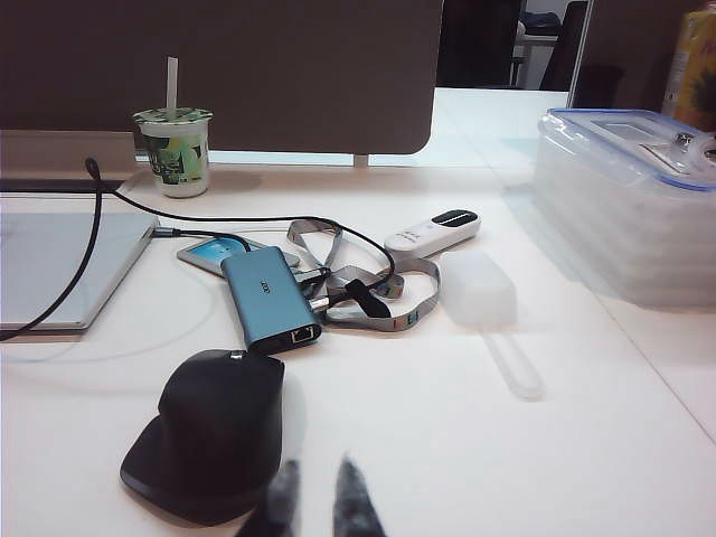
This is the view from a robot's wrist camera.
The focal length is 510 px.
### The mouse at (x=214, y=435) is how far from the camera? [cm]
Maybe 25.5 cm.

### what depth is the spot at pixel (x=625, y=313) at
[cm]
Depth: 43.4 cm.

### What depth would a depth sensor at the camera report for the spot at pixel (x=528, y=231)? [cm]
Looks like 58.4 cm.

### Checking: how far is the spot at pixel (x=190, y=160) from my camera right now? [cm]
Roughly 61.6 cm.

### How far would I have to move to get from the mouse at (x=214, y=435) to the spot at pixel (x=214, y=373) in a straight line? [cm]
That's roughly 4.3 cm.

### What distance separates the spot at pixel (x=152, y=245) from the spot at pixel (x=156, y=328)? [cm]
Best guess: 15.4 cm.

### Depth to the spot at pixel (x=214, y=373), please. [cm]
The spot at pixel (x=214, y=373) sits about 29.0 cm away.

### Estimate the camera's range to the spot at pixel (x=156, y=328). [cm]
Roughly 39.5 cm from the viewpoint.

